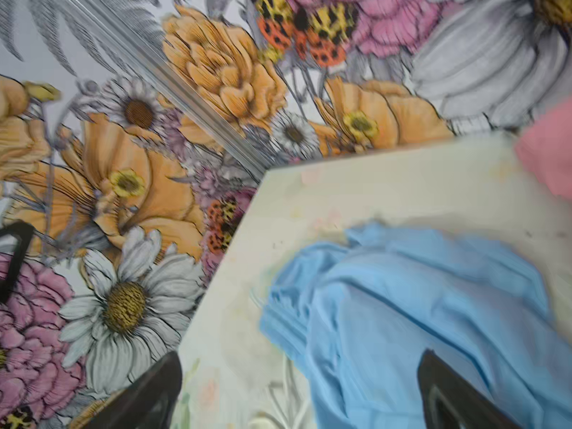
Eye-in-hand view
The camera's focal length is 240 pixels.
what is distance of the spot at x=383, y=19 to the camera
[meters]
About 0.282 m.
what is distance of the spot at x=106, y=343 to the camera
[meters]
About 0.533 m.
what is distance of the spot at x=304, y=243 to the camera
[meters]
About 0.445 m.
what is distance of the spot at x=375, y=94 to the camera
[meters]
About 0.366 m.
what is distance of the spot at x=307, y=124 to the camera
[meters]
About 0.501 m.
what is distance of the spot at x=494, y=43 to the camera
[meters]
About 0.247 m.
